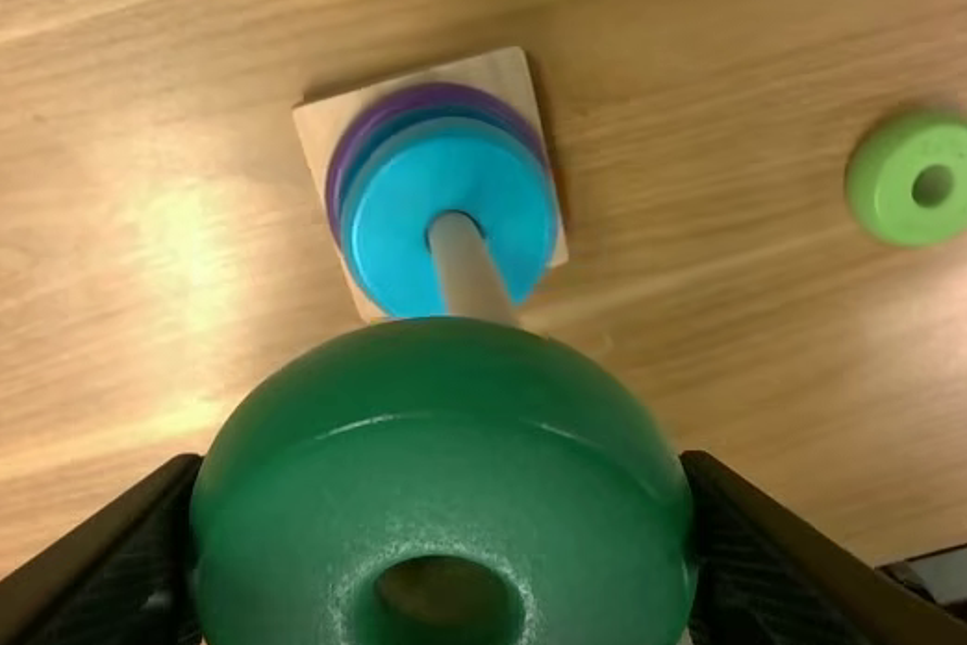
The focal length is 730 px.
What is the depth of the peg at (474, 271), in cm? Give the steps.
Real span ≈ 1.3 cm
Edges: (441, 285), (493, 264)
Span in the image = √((493 − 441)² + (285 − 264)²) = 56 px
Depth = focal length × real span ÷ span in the image = 730 × 1.3 ÷ 56 = 16.9 cm
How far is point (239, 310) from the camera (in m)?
0.293
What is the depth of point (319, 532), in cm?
7.5
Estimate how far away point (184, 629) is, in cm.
6.9
